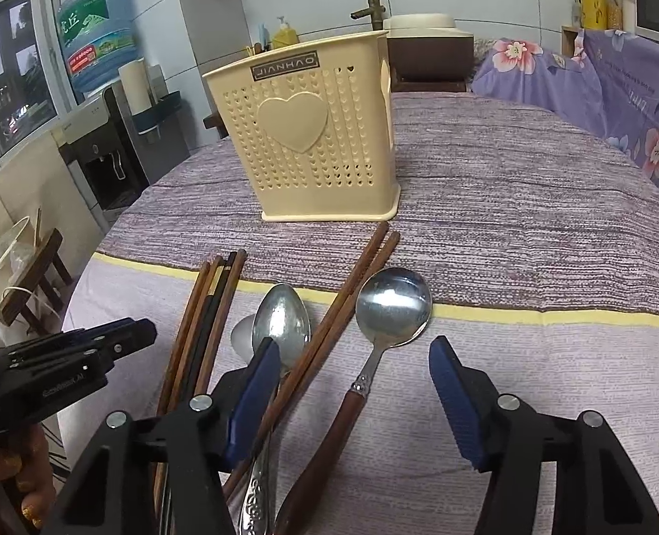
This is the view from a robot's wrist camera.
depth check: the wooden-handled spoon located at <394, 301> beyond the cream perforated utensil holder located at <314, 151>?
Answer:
no
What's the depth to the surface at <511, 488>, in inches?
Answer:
1.6 inches
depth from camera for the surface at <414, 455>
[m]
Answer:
0.126 metres
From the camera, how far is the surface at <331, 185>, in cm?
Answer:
25.0 centimetres
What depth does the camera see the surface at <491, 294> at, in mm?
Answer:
181 millimetres
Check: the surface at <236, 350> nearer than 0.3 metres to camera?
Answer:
yes
